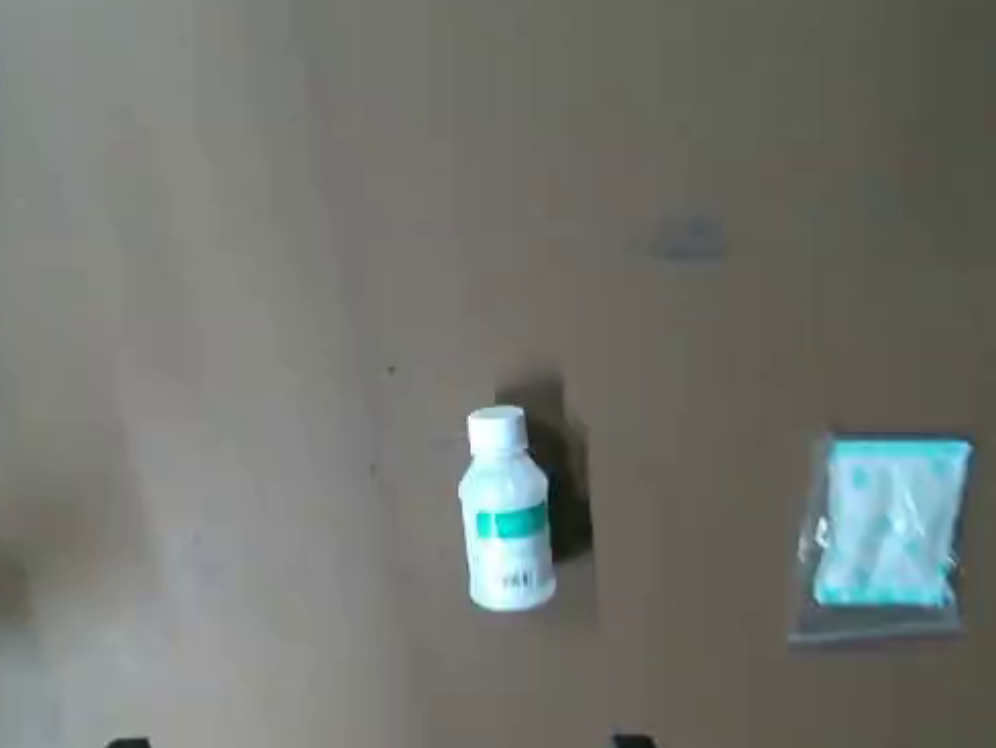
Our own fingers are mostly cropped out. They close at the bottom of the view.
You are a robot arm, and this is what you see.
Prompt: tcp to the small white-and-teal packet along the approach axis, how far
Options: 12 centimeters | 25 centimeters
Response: 25 centimeters

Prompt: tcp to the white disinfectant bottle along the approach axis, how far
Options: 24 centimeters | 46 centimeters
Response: 24 centimeters

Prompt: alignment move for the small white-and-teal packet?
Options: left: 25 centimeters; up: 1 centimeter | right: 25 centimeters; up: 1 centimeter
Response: right: 25 centimeters; up: 1 centimeter

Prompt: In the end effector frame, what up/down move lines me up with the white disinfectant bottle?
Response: Up: 2 centimeters.

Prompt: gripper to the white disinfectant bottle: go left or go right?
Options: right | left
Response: right

